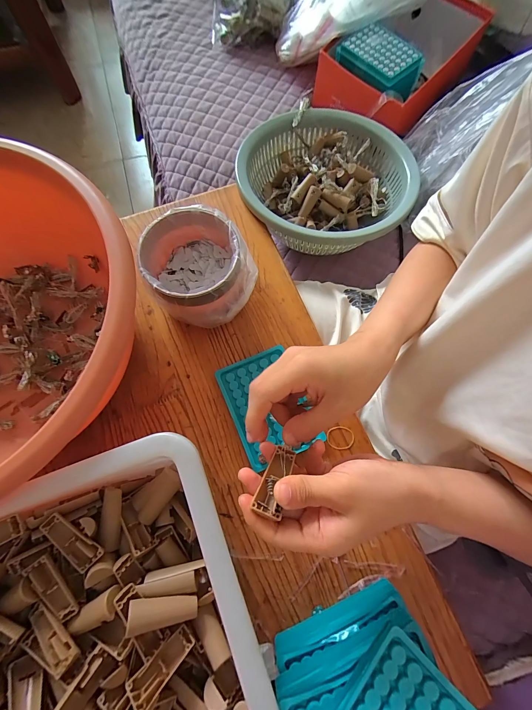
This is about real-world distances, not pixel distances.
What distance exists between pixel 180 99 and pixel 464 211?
66.6cm

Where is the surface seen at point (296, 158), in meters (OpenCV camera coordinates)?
(0.057, -0.359, 0.531)

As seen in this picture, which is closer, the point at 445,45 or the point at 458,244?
the point at 458,244

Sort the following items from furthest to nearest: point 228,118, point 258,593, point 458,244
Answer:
point 228,118 > point 258,593 > point 458,244

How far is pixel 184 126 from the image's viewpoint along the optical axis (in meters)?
0.61

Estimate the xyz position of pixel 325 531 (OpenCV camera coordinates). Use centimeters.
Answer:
(4.0, 11.7, 19.2)

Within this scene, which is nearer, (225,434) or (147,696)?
(147,696)

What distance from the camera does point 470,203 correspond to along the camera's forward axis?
255 mm

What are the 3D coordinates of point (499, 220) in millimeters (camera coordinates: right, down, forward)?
(173, -100, 214)

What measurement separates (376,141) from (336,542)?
0.61 meters

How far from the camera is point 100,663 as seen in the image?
215mm

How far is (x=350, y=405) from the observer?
0.713 feet

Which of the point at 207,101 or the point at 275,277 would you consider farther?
the point at 207,101

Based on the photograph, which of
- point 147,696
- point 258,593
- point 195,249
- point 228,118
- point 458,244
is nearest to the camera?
point 147,696

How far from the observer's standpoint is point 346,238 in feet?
1.35

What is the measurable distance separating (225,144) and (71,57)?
4.277ft

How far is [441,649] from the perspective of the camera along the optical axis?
299mm

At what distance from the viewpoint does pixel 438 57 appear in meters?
0.65

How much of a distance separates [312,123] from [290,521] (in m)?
0.62

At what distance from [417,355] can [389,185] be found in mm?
390

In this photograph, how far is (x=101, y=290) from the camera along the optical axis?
38.9 centimetres

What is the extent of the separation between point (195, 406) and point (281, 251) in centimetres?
34.2

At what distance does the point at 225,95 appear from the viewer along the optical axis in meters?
0.62
